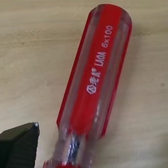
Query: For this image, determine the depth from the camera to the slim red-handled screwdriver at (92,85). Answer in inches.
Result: That's 4.6in.
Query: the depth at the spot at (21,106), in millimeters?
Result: Approximately 135mm.
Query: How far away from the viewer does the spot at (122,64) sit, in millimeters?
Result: Looks like 130mm.
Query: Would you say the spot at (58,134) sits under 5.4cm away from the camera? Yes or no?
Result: No
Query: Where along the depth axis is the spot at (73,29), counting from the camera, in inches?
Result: That's 5.9in.
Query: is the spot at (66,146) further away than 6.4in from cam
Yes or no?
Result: No
